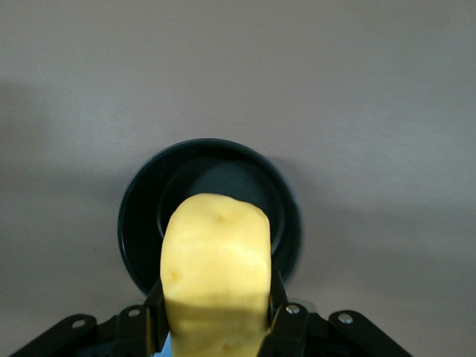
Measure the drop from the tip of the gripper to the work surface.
18.6 cm
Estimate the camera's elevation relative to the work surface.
34.5 cm
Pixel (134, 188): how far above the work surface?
7.6 cm
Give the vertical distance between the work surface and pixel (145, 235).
3.7 cm
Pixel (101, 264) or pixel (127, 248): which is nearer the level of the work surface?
pixel (101, 264)
